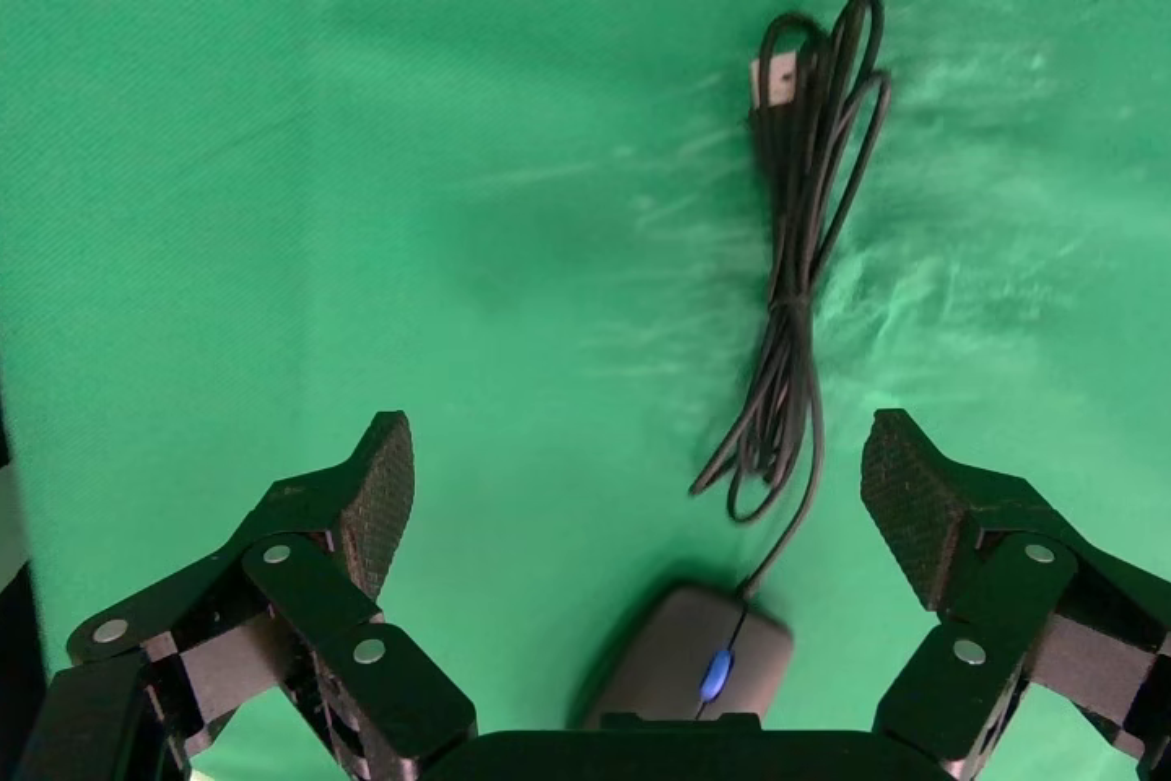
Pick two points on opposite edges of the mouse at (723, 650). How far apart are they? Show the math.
Real size ≈ 6.5 cm
Endpoints: (618, 657), (793, 647)
Apparent size = sqrt((793 - 618)^2 + (657 - 647)^2) = 175 px
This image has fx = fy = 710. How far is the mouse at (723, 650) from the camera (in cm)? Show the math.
Depth = focal length * real size / apparent size = 710 * 6.5 / 175 = 26.4 cm
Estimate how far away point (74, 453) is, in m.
0.232
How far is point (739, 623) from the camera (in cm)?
25.5
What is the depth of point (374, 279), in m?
0.220
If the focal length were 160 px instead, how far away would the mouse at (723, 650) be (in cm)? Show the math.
Depth = focal length * real size / apparent size = 160 * 6.5 / 175 = 5.9 cm
